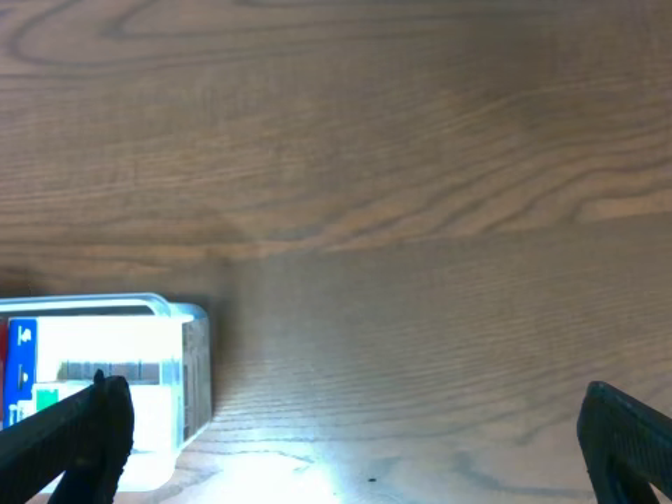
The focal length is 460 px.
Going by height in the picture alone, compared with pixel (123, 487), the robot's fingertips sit higher.
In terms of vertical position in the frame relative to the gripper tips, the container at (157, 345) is further up.
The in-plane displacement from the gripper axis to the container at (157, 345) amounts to 17 centimeters to the left and 16 centimeters down.
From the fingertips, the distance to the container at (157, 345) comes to 33 centimeters.
